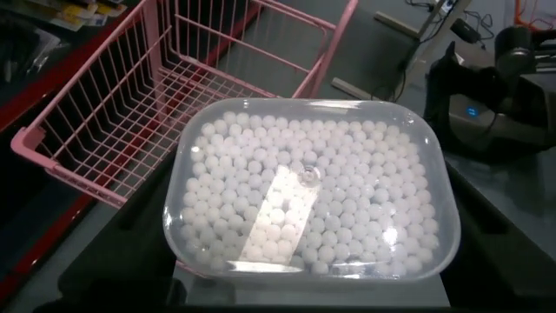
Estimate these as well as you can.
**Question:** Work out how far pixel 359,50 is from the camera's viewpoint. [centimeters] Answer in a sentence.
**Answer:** In this image, the depth of pixel 359,50 is roughly 163.0cm.

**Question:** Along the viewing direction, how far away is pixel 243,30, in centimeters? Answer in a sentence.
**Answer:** From the lens, pixel 243,30 is about 149.1cm away.

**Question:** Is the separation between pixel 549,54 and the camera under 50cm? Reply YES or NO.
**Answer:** NO

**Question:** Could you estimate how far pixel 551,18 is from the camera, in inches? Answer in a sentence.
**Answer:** The camera is separated from pixel 551,18 by 80.0in.

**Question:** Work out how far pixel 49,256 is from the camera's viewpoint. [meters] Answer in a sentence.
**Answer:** Pixel 49,256 appears at a camera distance of 0.958m.

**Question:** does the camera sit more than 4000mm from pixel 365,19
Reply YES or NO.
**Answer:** NO

